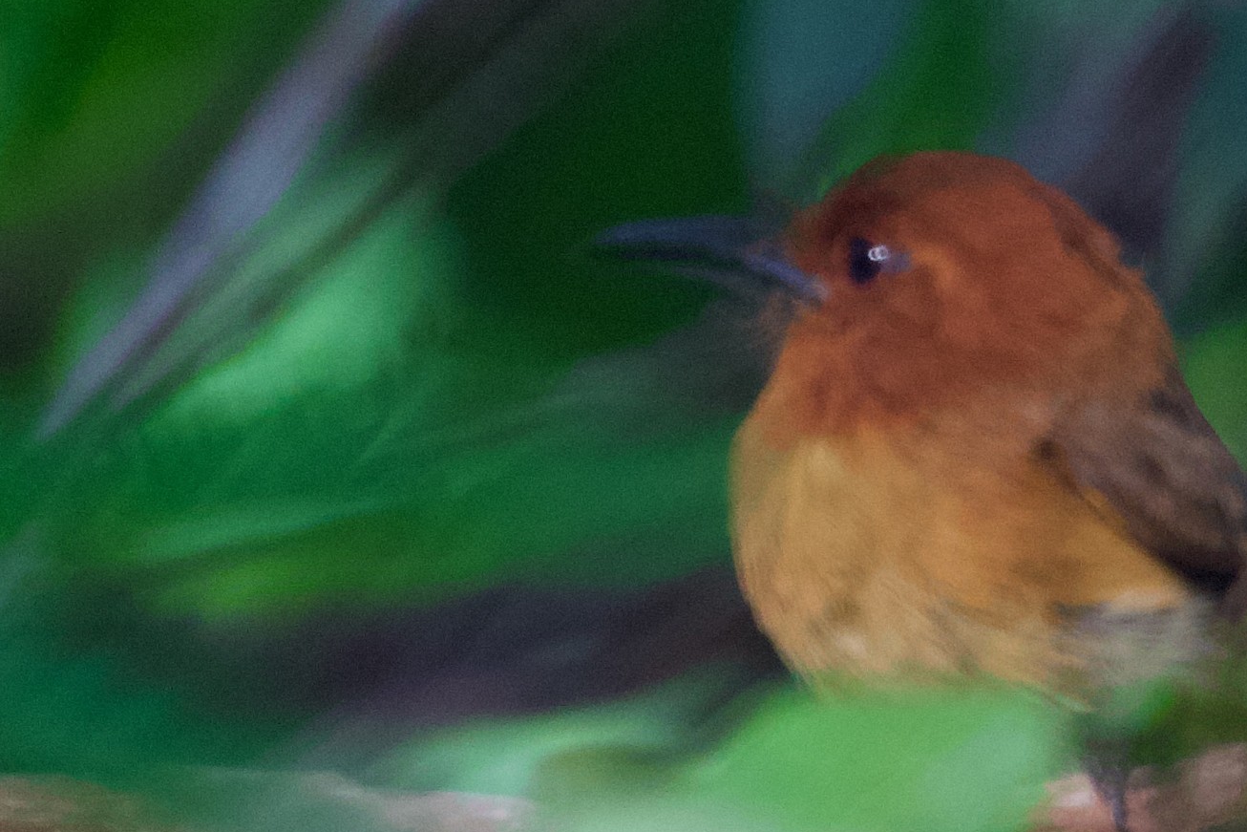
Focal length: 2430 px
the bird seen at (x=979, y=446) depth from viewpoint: 32.7 cm
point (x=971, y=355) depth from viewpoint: 33.6 cm
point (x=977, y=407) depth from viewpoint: 33.2 cm
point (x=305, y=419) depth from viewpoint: 28.5 cm
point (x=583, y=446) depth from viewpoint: 29.5 cm
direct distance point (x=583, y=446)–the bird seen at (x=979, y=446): 5.9 cm
